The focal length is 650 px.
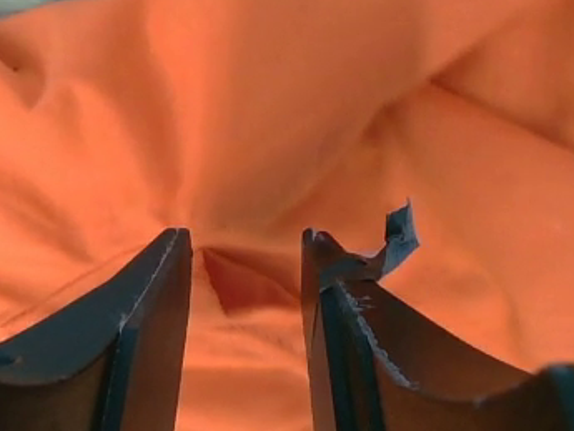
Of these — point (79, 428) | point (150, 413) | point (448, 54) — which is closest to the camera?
point (79, 428)

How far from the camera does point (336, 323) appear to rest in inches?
3.87

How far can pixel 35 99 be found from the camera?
0.17 metres

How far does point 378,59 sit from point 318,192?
1.51 inches

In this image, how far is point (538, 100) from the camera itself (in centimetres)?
15.1

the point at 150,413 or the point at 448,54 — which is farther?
the point at 448,54

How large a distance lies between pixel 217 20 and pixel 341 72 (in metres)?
0.03

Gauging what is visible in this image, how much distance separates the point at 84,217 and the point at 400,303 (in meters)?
0.11

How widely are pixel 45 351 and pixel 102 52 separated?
0.350ft

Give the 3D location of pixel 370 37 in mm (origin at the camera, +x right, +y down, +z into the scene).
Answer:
(19, -41, 148)

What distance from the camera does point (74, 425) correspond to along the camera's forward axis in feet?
0.19

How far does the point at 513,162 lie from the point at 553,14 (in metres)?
0.03

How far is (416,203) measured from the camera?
0.16 metres

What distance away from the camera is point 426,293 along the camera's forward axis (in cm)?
17.2

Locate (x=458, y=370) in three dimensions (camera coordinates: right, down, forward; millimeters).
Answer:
(19, 17, 76)

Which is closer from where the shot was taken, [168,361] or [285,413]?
[168,361]

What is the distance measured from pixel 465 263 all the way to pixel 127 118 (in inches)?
3.65

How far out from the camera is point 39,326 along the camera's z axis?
0.09 m

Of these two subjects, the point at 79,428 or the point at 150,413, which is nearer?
the point at 79,428

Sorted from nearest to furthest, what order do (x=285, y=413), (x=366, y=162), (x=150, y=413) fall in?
(x=150, y=413)
(x=366, y=162)
(x=285, y=413)

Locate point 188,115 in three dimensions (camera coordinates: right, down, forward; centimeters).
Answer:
(-2.5, -2.6, 16.4)

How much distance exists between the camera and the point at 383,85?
0.15 metres

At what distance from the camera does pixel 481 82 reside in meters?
0.15
